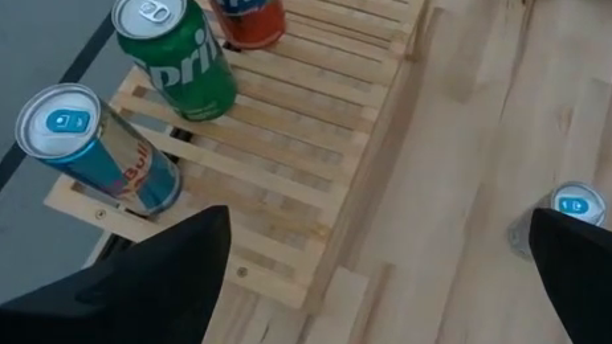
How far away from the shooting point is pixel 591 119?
54.4 cm

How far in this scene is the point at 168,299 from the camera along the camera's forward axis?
0.260 feet

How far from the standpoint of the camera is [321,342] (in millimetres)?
492

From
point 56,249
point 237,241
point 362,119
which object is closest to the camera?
point 237,241

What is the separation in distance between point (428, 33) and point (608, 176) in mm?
317

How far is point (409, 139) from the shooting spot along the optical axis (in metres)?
0.57

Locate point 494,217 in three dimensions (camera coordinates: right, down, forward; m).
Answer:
(0.236, 0.057, 0.515)

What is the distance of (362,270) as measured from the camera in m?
0.51

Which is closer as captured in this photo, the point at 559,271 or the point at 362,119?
the point at 559,271

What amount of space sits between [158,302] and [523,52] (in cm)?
65.2

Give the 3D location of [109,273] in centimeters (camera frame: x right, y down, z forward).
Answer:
(-3.1, 1.6, 7.3)

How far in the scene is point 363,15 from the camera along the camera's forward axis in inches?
17.52

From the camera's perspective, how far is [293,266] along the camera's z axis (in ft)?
1.18

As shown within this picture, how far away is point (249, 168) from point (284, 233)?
0.07 meters

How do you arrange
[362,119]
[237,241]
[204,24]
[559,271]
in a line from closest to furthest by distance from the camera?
[559,271]
[204,24]
[237,241]
[362,119]

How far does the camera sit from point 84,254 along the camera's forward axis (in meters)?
1.44

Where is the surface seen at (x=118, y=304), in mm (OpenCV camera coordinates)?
(-27, 19, 65)

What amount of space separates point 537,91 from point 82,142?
0.55 meters

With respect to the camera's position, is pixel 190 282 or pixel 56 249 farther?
pixel 56 249

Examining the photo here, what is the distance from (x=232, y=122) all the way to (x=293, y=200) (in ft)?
0.33

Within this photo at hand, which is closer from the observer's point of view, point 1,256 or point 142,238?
point 142,238

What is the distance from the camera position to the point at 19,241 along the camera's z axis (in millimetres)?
1487

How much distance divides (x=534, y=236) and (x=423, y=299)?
41.9cm
